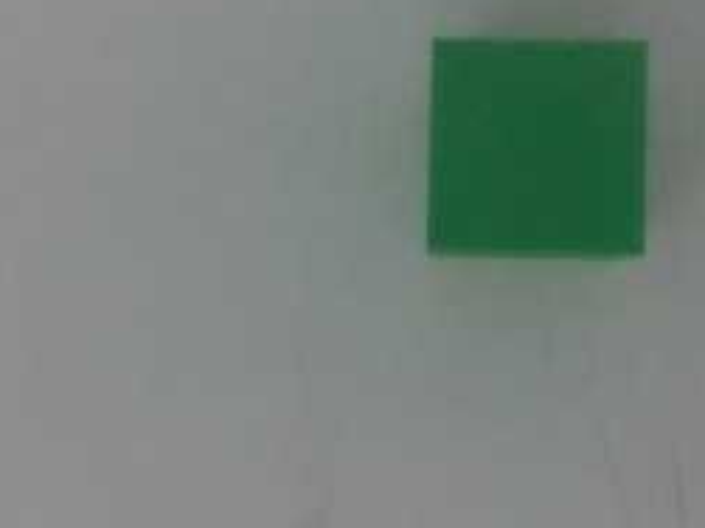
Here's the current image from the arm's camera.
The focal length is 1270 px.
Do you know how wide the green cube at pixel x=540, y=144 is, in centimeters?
4.9
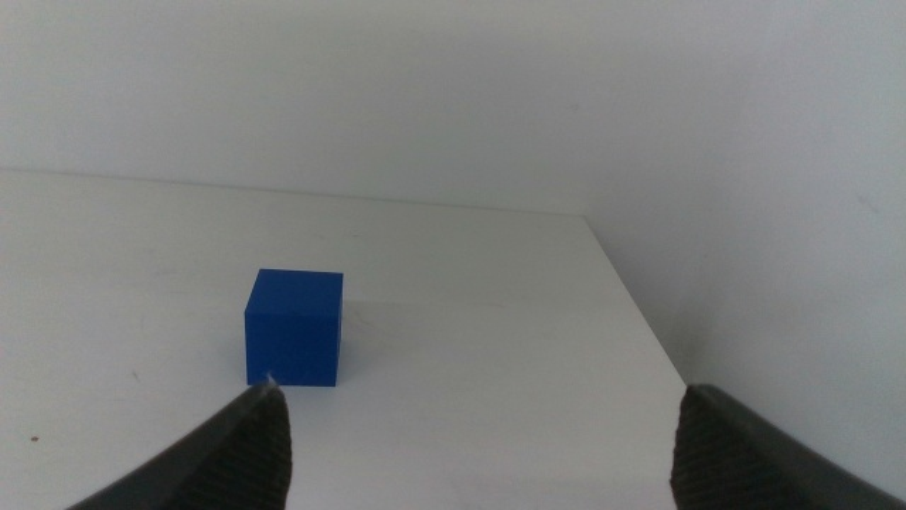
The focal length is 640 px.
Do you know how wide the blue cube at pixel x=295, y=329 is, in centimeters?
5.3
